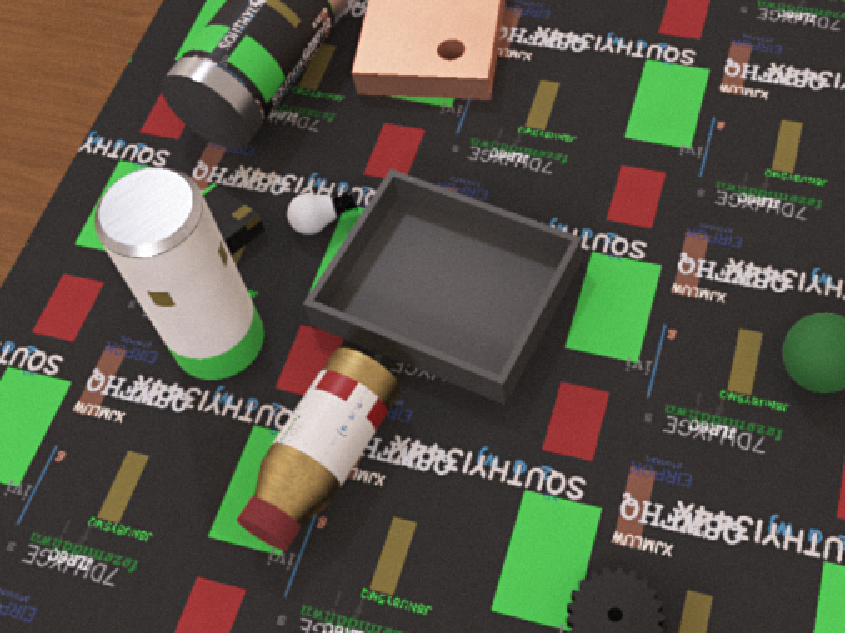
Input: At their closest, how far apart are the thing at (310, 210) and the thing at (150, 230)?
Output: 0.055 metres.
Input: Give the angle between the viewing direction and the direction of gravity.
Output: 32 deg.
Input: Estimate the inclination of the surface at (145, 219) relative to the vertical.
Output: 90 deg.
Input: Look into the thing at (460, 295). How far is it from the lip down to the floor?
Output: 0.021 metres.
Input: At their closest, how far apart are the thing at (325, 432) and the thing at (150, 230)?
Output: 0.048 metres.
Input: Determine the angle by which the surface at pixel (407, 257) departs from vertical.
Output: 90 deg.
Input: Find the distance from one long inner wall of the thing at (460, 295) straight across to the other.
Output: 0.095 metres.
